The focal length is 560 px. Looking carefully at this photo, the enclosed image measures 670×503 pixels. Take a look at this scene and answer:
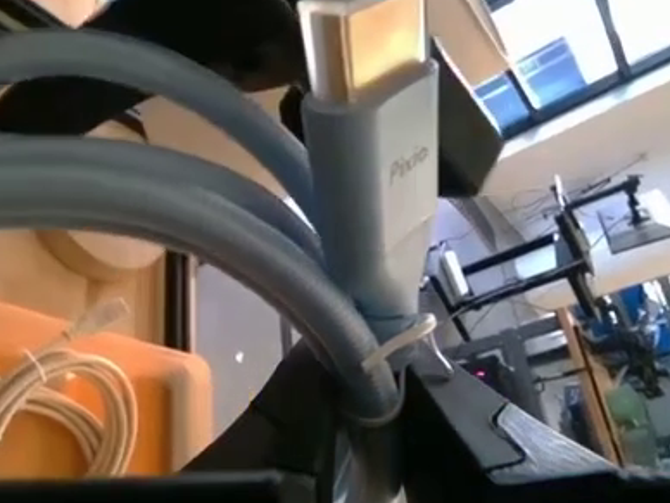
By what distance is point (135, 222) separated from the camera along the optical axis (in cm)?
7.5

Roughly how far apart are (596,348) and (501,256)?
93.6 centimetres

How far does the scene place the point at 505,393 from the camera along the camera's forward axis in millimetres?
2830

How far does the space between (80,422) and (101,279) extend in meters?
0.146

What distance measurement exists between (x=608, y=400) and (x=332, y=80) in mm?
3304

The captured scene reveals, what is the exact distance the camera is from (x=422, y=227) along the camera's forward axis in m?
0.085

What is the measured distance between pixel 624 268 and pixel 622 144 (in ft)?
3.795

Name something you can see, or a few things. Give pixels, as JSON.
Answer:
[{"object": "cable plug", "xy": [368, 152]}]

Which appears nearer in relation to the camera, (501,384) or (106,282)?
(106,282)

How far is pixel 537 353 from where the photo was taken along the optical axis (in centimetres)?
327.6

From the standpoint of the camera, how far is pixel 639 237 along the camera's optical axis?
3199mm

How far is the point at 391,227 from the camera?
3.13 inches

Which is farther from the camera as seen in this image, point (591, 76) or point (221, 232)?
point (591, 76)

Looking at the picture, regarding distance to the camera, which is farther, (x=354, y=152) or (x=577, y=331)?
(x=577, y=331)

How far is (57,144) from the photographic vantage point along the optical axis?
0.073 meters

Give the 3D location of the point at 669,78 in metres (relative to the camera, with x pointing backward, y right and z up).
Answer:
(-4.710, 2.758, 1.426)

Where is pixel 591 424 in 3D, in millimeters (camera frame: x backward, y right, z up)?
(-2861, 1298, -877)

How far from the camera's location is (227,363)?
6.376 feet
